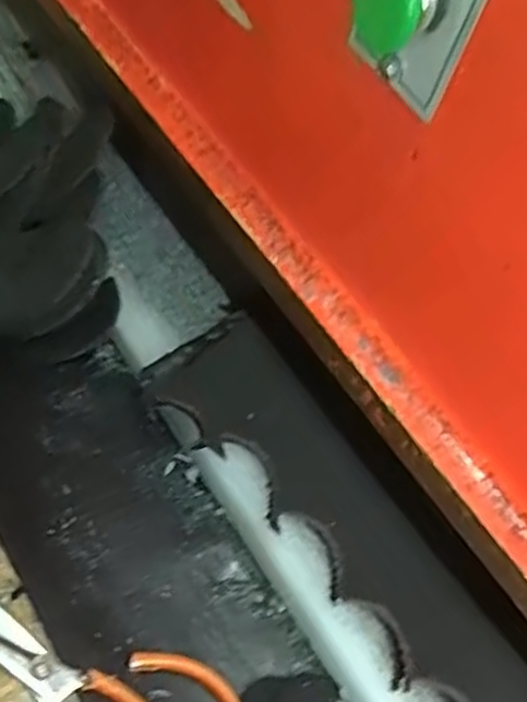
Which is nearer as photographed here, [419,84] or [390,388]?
[419,84]

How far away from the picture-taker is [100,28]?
579 mm

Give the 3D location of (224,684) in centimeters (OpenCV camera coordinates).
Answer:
(-2.2, 19.5, 42.0)

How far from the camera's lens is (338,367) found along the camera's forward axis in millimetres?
466

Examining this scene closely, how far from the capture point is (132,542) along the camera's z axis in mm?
473

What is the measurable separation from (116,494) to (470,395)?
22.8 centimetres

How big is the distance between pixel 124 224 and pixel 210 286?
0.267 feet

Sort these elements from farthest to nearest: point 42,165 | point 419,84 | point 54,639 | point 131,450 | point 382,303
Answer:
point 42,165, point 131,450, point 382,303, point 54,639, point 419,84

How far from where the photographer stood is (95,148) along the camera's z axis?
0.579 meters

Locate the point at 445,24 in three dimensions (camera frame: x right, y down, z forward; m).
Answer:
(0.070, -0.128, 0.351)

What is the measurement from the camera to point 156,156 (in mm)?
574

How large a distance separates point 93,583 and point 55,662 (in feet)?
0.192

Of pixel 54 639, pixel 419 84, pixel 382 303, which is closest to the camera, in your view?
pixel 419 84

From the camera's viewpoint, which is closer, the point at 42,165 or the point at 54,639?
the point at 54,639

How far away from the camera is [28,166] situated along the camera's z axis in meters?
0.565

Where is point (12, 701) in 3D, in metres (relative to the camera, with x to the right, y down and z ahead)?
(-0.141, 0.197, 0.386)

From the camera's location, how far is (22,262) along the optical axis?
56.0 centimetres

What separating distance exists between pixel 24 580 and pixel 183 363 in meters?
0.177

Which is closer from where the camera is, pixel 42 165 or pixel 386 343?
pixel 386 343

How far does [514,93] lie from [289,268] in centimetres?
17.1

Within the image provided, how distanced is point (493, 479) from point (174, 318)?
9.36 inches

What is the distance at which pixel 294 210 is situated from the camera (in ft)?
1.614

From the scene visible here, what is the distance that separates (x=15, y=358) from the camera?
1.711ft
